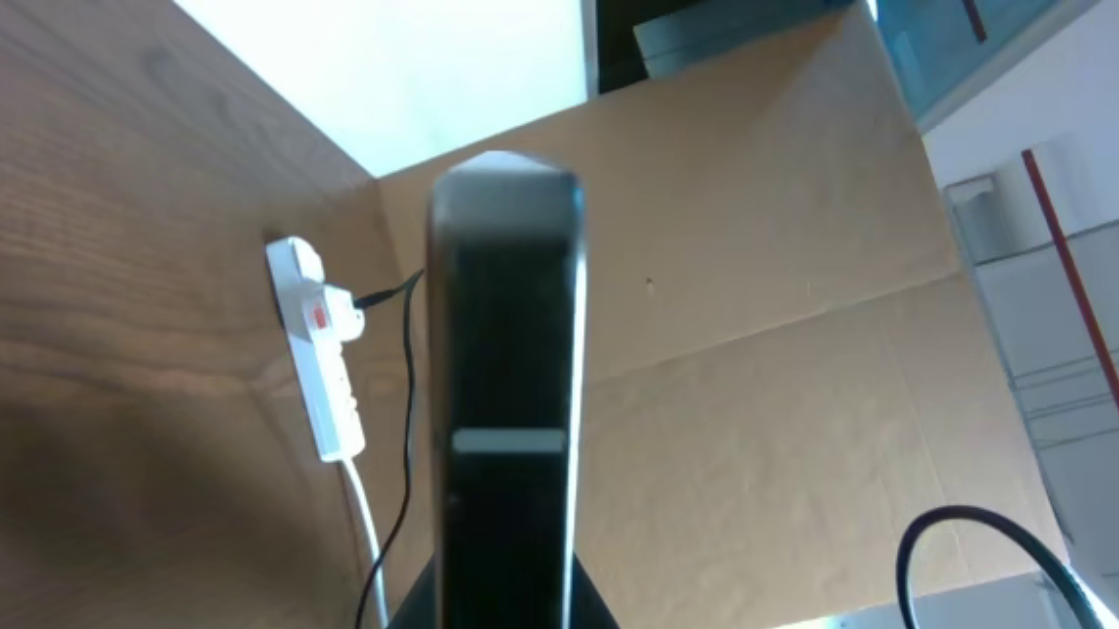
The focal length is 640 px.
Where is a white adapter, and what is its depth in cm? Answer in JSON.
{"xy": [322, 316], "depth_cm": 55.2}
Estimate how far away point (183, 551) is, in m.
0.36
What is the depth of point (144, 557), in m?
0.33
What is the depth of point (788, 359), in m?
0.92
